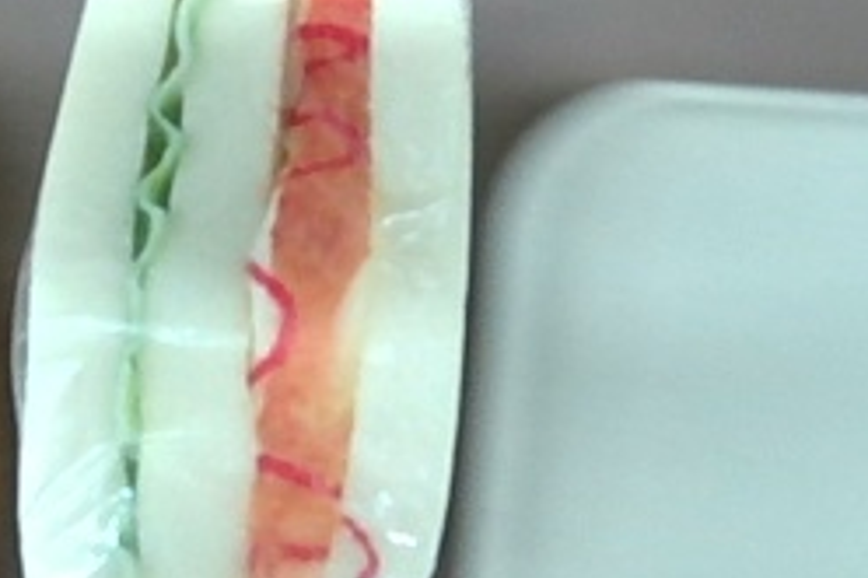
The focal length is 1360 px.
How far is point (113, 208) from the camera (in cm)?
13.1
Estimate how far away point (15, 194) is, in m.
0.300
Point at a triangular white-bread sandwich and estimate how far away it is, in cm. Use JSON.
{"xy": [246, 271], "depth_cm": 12.9}
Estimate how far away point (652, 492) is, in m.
0.318
